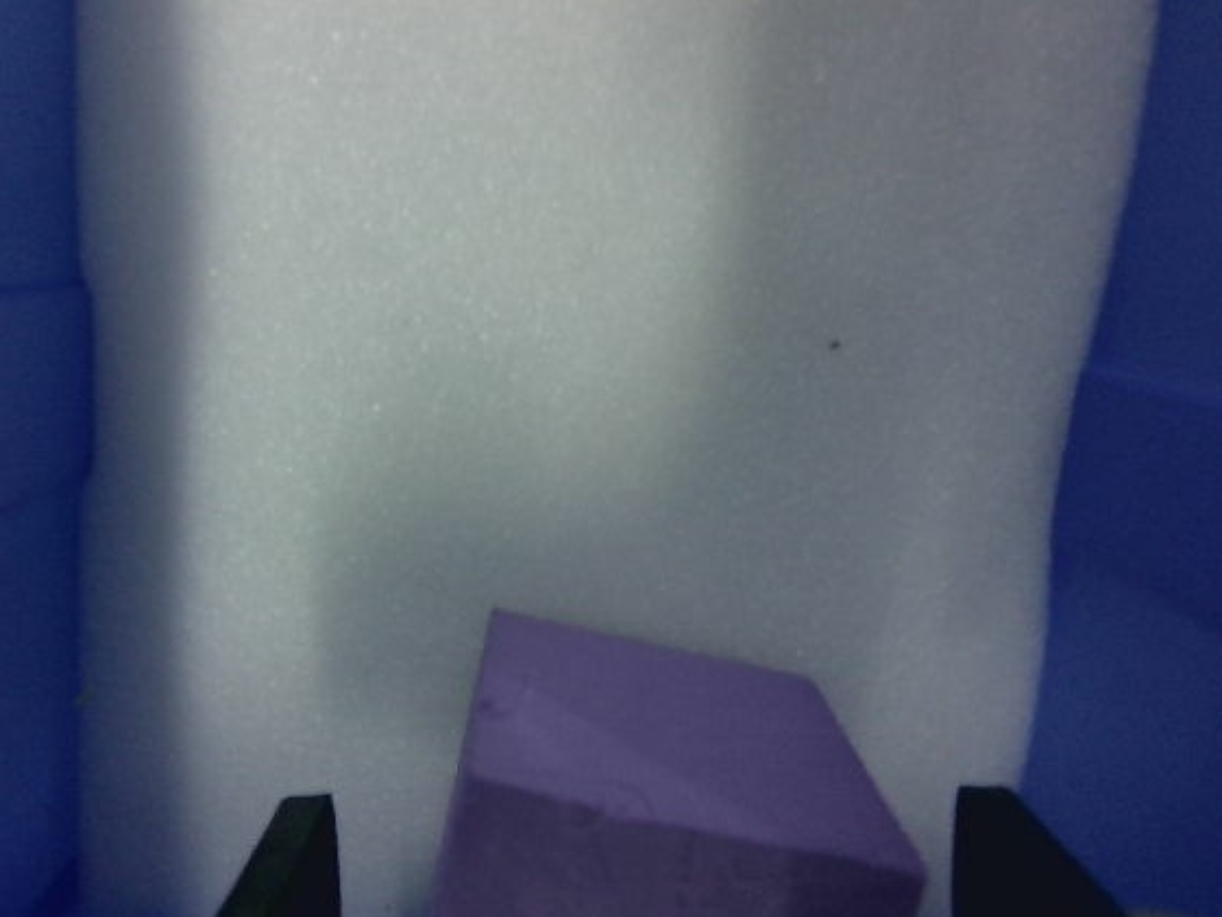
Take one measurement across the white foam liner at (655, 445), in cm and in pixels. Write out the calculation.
Actual size ~ 16.6 cm
Opposite edges: (99, 445), (1061, 445)
Size in the image = 1061 - 99 = 962 px
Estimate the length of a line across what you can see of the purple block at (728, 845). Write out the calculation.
Actual size ~ 5.9 cm
Opposite edges: (454, 790), (922, 884)
Size in the image = sqrt((922 - 454)**2 + (884 - 790)**2) = 477 px
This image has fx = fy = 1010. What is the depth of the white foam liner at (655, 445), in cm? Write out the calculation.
Distance = focal length * actual size / size in the image = 1010 * 16.6 / 962 = 17.4 cm
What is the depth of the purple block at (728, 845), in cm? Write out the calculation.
Distance = focal length * actual size / size in the image = 1010 * 5.9 / 477 = 12.5 cm
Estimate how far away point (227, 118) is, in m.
0.16
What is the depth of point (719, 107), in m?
0.16
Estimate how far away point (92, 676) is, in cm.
18.0
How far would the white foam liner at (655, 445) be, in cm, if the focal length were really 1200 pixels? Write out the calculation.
Distance = focal length * actual size / size in the image = 1200 * 16.6 / 962 = 20.7 cm
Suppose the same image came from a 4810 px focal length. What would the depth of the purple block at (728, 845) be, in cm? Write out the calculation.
Distance = focal length * actual size / size in the image = 4810 * 5.9 / 477 = 59.5 cm
